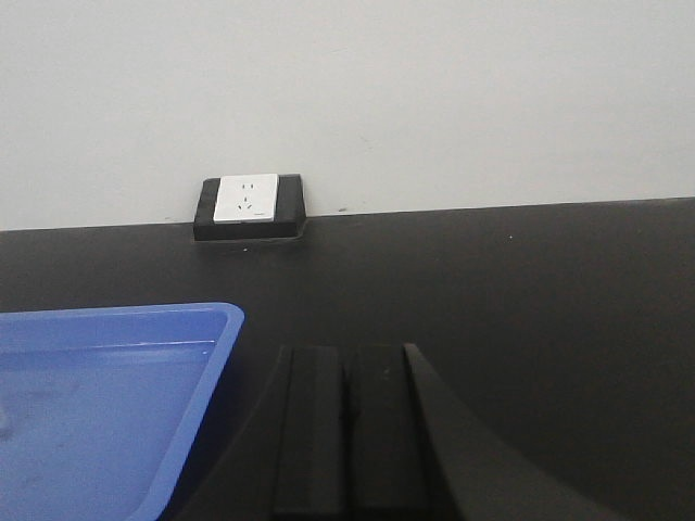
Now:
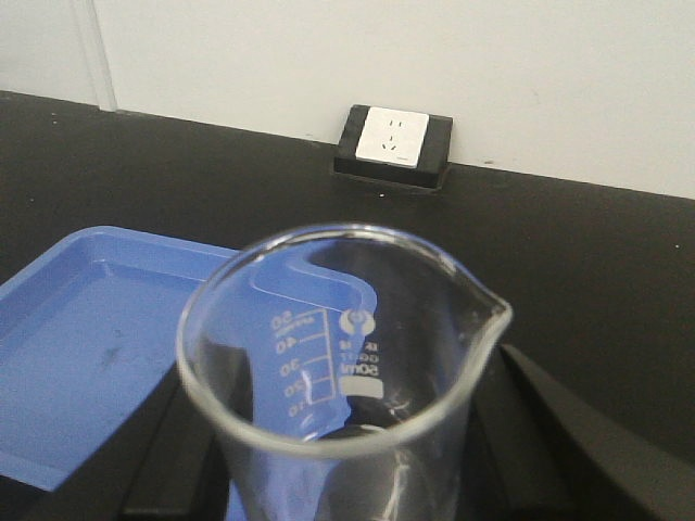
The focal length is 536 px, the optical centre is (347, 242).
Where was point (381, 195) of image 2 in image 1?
[245, 250]
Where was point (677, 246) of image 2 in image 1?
[511, 237]
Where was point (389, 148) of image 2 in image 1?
[245, 207]
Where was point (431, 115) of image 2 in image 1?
[280, 175]
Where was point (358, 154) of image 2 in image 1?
[216, 218]
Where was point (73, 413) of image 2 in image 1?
out of view
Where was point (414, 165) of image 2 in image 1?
[271, 218]
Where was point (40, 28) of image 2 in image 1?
out of view
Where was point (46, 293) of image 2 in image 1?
out of view
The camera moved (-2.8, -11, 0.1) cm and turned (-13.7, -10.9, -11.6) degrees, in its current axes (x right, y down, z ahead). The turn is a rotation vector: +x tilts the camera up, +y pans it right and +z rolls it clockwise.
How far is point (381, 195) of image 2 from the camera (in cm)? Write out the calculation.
In image 1: (245, 250)
Lens distortion: small
With the camera's turn undone = (245, 250) rotated by (13.7, 10.9, 11.6) degrees = (360, 111)
Shift in y = 111 - 195 = -84 px
Pixels from centre = 111 - 242 = -131 px
Depth = (focal length × move down - pixels from centre × move ahead) / shift = (536 × (-11) - (-131) × 0.1) / (-84) = (-5896 - (-13.1)) / (-84) = -5882.9 / (-84) = 70.0 cm
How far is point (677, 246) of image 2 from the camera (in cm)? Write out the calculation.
In image 1: (511, 237)
Lens distortion: small
With the camera's turn undone = (511, 237) rotated by (13.7, 10.9, 11.6) degrees = (648, 149)
Shift in y = 149 - 246 = -97 px
Pixels from centre = 149 - 242 = -93 px
Depth = (focal length × move down - pixels from centre × move ahead) / shift = (536 × (-11) - (-93) × 0.1) / (-97) = (-5896 - (-9.3)) / (-97) = -5886.7 / (-97) = 60.7 cm
